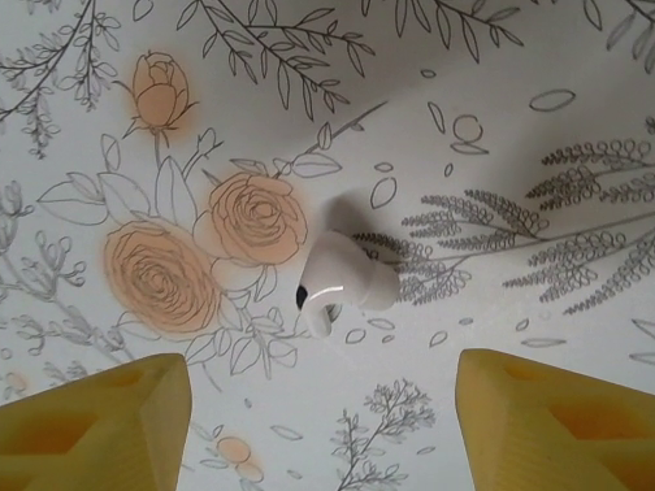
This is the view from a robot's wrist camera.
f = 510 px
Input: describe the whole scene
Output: A single white earbud lies on a pale surface printed with grey line-drawn leaves and peach-orange roses. Two yellow gripper jaws poke in from the lower left and lower right corners, open and not holding anything.
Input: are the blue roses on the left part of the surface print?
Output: The roses on the left are part of the print, but they're peach-orange, not blue.
Input: Fingertips to the small whitish earbud at (339, 279): how far, in cm? Round it. Say it as you would aloud.
Output: two centimetres
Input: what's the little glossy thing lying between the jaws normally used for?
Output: It's a wireless earbud, normally worn in the ear to listen to audio.
